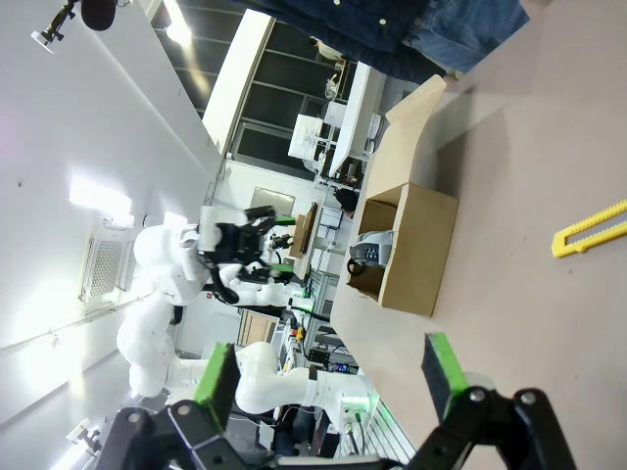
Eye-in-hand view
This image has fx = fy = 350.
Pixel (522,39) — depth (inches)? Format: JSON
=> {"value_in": 14.5}
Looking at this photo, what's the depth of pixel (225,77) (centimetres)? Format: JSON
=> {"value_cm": 576.3}
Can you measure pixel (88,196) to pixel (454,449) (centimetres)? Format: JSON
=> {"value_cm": 287.0}
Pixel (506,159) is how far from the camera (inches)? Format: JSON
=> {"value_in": 15.3}
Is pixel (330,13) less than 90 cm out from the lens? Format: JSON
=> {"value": true}
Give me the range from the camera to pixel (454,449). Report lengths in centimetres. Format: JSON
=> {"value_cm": 7.4}
